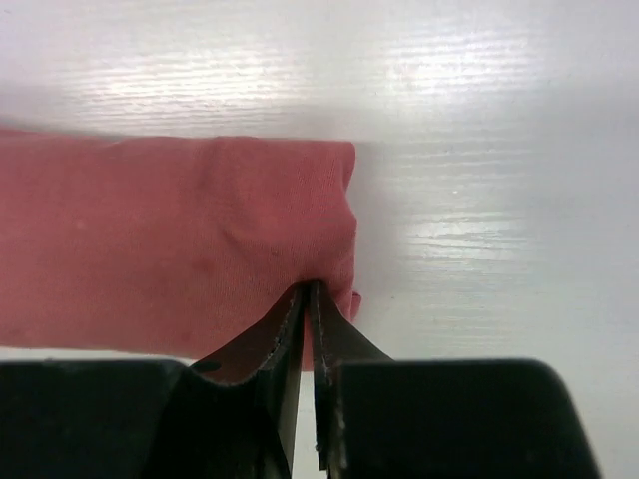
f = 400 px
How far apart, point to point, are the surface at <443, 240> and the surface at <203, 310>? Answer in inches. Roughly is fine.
4 in
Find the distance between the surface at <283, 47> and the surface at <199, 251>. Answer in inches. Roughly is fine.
4 in
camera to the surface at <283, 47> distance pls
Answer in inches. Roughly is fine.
6 in
